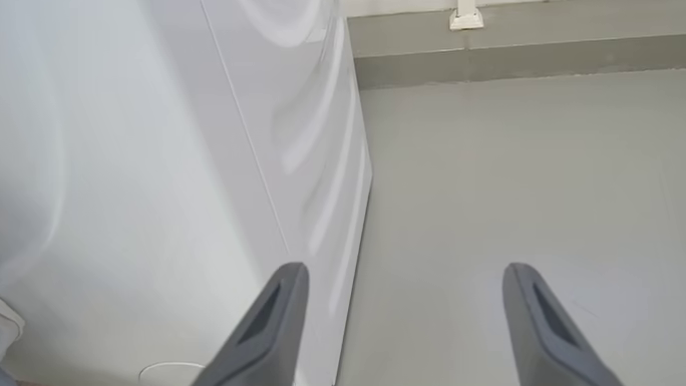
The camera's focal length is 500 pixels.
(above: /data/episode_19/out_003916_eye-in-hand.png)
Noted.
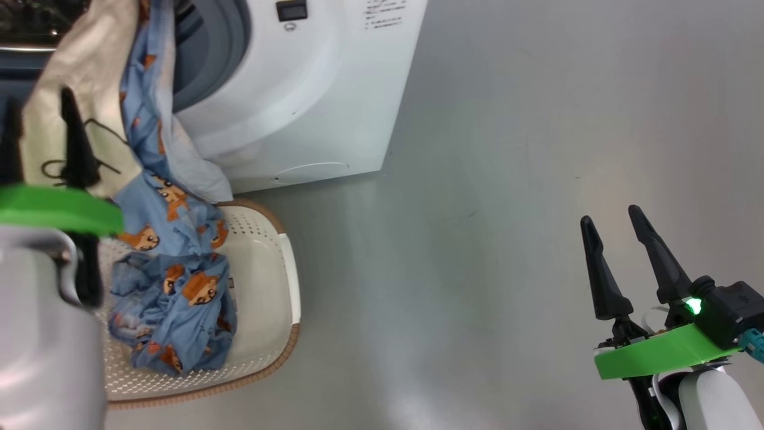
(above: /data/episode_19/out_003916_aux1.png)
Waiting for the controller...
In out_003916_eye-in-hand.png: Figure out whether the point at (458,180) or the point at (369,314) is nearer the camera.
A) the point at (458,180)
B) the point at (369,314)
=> B)
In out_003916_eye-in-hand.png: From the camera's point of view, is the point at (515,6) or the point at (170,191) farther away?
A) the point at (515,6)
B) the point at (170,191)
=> A)
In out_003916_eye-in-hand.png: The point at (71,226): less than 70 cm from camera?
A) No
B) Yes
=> B)
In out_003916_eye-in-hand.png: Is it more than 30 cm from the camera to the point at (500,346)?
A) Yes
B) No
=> A)
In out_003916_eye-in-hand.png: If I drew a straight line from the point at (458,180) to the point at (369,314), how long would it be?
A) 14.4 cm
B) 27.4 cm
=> B)
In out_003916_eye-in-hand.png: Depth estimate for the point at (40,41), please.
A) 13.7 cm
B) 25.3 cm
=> B)
